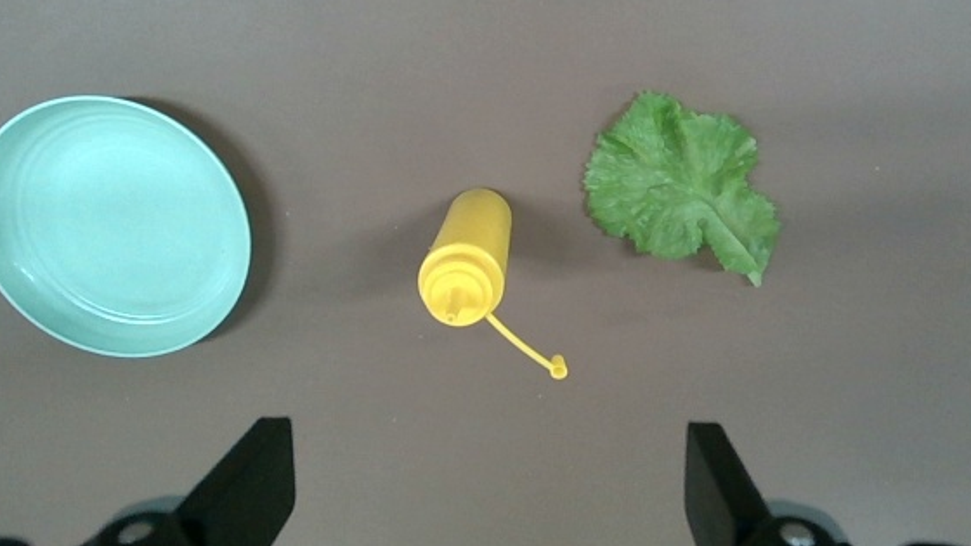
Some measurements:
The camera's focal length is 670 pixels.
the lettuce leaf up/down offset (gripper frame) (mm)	24 up
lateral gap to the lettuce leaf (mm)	108 to the right
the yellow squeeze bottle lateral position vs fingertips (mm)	29 to the left
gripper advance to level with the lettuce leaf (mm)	332
